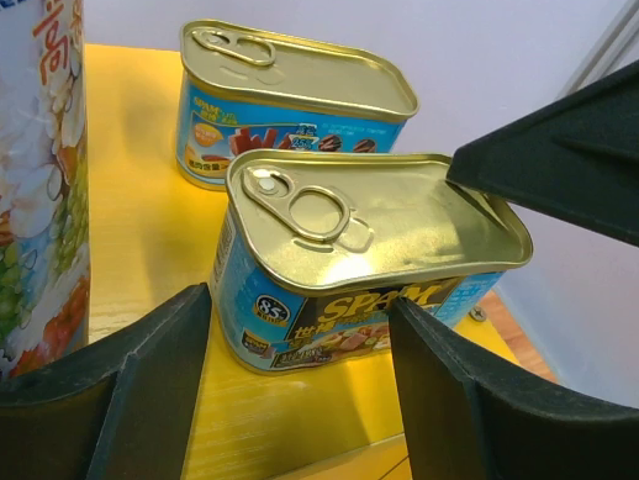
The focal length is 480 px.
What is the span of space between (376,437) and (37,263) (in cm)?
11.6

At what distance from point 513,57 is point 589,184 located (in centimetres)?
54.4

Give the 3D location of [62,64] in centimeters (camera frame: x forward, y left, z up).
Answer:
(6.8, 3.7, 2.5)

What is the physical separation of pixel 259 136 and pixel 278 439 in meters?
0.112

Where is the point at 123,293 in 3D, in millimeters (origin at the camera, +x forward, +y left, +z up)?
(159, 66, -18)

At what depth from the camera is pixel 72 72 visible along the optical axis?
0.234 ft

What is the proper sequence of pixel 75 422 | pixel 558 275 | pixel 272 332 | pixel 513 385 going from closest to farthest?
pixel 75 422
pixel 513 385
pixel 272 332
pixel 558 275

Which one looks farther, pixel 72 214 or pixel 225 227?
pixel 225 227

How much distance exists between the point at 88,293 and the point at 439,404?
0.087 metres

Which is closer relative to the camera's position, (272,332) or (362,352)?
(272,332)

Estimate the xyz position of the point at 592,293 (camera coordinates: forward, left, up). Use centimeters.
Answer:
(70.4, -39.4, -7.7)

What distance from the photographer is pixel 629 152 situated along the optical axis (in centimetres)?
14.3

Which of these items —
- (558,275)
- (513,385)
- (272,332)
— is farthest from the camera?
(558,275)

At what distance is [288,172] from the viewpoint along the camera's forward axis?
14.7cm

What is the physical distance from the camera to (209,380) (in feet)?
0.485

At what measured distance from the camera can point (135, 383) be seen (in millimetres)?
81

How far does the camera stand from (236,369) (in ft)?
0.504

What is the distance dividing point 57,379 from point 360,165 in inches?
4.55

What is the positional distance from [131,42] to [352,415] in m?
0.396

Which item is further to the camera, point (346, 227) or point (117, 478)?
point (346, 227)

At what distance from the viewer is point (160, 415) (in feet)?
0.321

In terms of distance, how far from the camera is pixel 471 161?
6.72 inches

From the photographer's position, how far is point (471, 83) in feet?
2.057
